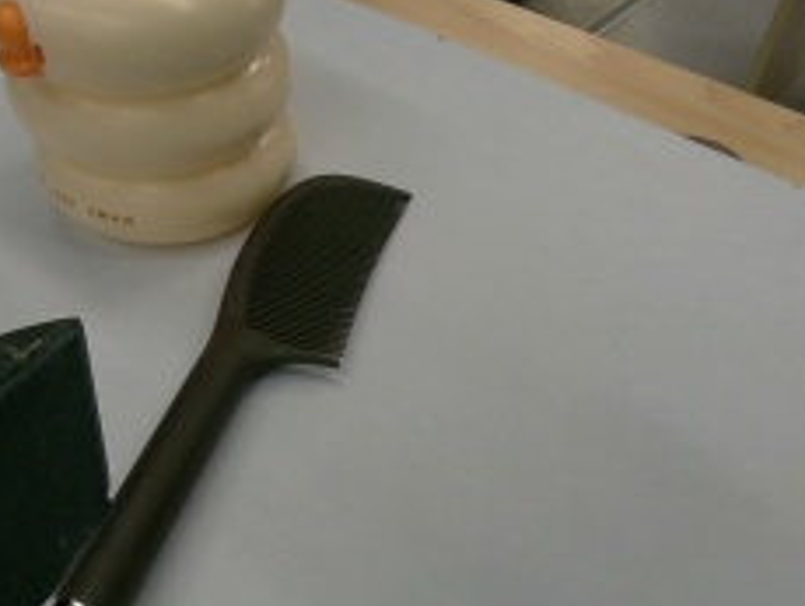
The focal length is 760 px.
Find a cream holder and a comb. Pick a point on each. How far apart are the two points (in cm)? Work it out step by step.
Cream holder: pixel (131, 19), depth ≈ 23.7 cm
Comb: pixel (313, 246), depth ≈ 30.7 cm
Gap across the image ≈ 7.8 cm
Depth gap = 30.7 - 23.7 = 7.0 cm
Straight-line distance = sqrt(gap across the image^2 + depth gap^2) = sqrt(7.8^2 + 7.0^2) = 10.5 cm
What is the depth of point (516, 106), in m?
0.391
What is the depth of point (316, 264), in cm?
30.1
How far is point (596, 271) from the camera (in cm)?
31.5
